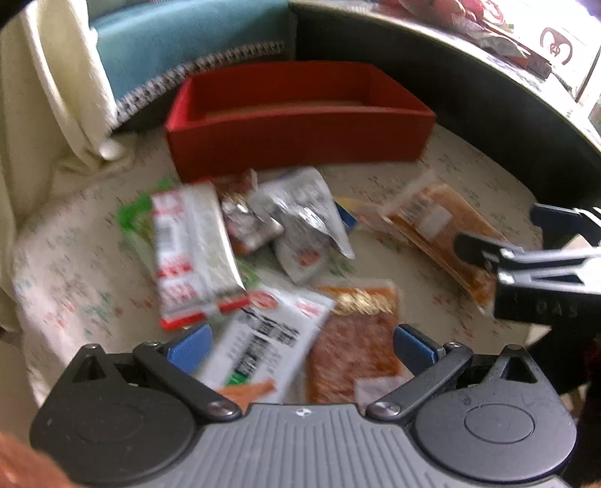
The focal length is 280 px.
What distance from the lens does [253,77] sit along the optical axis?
0.340 m

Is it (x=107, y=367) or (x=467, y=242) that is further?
(x=467, y=242)

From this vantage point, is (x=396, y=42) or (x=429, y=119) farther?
(x=396, y=42)

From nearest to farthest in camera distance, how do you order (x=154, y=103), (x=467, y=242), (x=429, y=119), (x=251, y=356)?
(x=467, y=242)
(x=251, y=356)
(x=429, y=119)
(x=154, y=103)

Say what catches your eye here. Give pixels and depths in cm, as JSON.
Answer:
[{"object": "white packet", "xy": [263, 338], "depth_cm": 18.4}, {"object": "red pouch", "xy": [353, 353], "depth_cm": 18.7}]

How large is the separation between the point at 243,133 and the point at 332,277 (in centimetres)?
15.4

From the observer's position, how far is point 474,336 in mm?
209

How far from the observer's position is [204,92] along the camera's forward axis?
1.103 feet

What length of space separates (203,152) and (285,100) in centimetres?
20.8

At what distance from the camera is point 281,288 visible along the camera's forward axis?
0.674 feet

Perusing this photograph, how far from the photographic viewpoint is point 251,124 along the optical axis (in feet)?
0.761

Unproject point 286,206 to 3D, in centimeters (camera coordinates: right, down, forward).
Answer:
(-1.3, -4.2, 22.0)

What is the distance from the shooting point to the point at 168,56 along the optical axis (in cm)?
26.3

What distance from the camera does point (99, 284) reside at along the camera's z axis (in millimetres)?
197

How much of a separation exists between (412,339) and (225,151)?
231 mm

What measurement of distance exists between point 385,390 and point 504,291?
0.372 feet

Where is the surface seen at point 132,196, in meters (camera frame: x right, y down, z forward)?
(-0.183, -0.067, 0.256)

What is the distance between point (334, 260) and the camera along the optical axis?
233 millimetres
